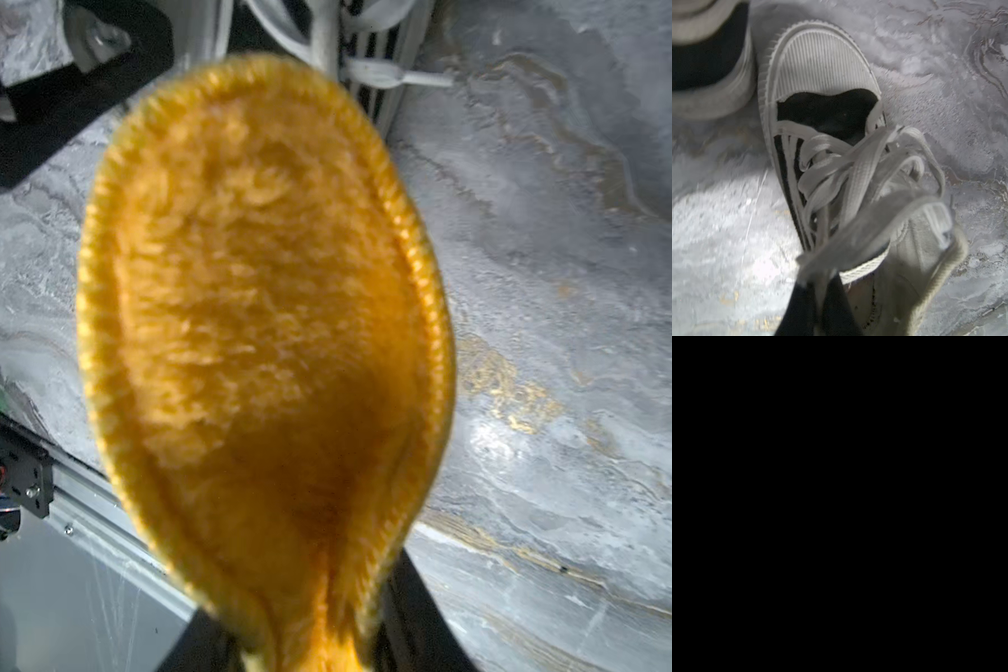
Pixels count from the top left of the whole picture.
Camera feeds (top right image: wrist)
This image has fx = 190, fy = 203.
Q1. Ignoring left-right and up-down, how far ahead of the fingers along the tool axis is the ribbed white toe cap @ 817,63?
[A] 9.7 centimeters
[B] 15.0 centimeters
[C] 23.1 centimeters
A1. A

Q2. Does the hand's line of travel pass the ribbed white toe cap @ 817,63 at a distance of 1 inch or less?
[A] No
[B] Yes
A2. A

